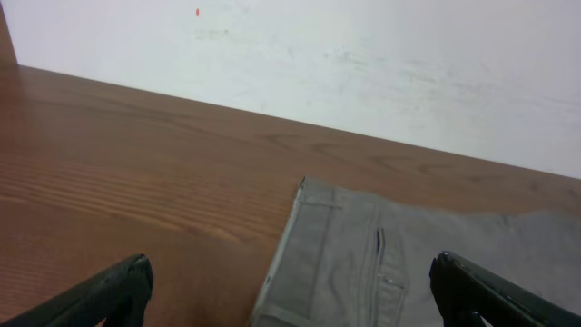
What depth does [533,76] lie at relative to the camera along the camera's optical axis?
0.549 metres

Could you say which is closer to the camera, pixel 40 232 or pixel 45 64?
pixel 40 232

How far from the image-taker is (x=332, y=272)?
0.305m

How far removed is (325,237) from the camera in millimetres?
345

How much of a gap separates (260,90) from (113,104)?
0.265m

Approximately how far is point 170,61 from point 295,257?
1.473 ft

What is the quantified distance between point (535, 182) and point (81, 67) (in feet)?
3.077

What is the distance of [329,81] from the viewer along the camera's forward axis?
1.858 feet

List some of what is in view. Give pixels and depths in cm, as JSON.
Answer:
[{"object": "white wall", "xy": [363, 64], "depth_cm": 54.7}]

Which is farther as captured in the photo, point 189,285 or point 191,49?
point 191,49

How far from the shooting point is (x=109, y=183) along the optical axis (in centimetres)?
35.2

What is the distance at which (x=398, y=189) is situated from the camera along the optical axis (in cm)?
47.1

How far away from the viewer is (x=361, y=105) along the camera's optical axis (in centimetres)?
58.9

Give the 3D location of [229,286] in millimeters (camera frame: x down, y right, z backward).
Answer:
(113, -59, -271)

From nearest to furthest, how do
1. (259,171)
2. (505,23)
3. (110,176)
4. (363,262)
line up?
(363,262), (110,176), (259,171), (505,23)

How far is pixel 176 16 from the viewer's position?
0.516 metres

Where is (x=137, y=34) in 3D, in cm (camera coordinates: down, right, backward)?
(-23.6, -28.5, -53.5)

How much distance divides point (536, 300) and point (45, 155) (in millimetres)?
481
